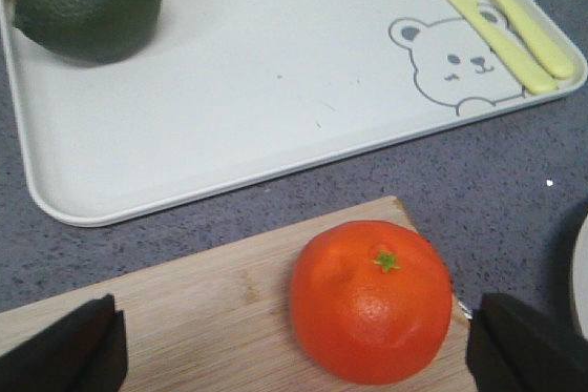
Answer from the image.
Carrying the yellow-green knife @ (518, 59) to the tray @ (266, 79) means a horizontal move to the left in the frame.
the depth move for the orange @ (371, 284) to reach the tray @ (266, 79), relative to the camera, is farther
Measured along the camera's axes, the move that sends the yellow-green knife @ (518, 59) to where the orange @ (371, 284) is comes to 13.1 cm to the left, 13.8 cm down and 17.3 cm back.
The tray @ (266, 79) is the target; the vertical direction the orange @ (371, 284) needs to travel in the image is up.
